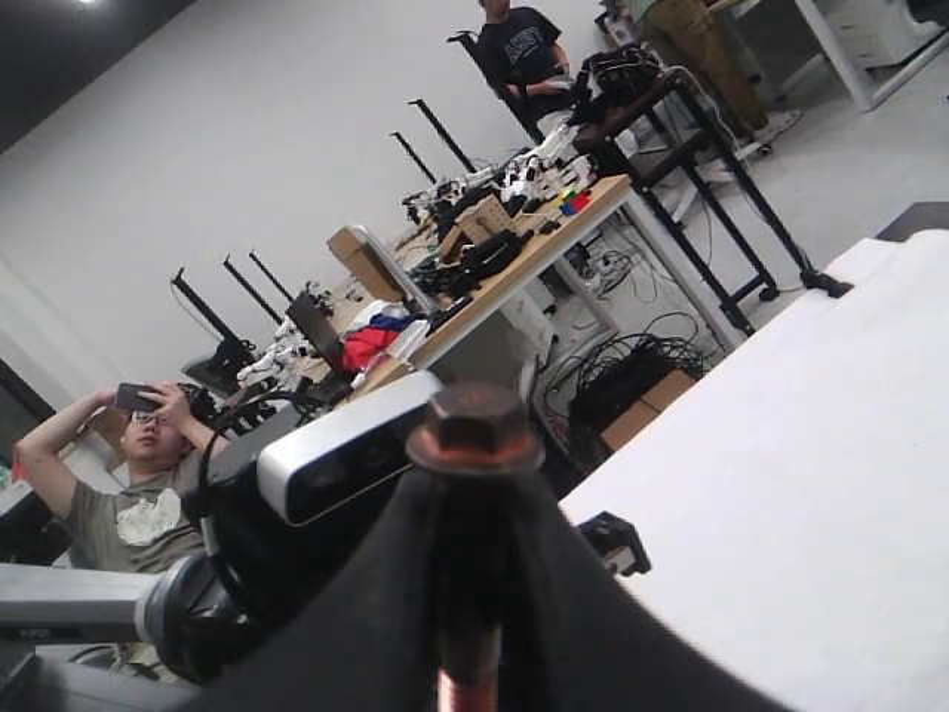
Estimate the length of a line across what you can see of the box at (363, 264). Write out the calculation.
Real size ≈ 26.7 cm
Endpoints: (336, 234), (397, 300)
Size in the image = √((397 − 336)² + (300 − 234)²) = 90 px
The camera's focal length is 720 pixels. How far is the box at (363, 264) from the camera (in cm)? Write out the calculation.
Depth = focal length × real size / size in the image = 720 × 26.7 / 90 = 213.6 cm
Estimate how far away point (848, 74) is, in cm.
325.0
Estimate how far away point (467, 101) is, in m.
4.033
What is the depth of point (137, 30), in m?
3.683
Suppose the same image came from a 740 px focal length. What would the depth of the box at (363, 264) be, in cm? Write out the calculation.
Depth = focal length × real size / size in the image = 740 × 26.7 / 90 = 219.5 cm
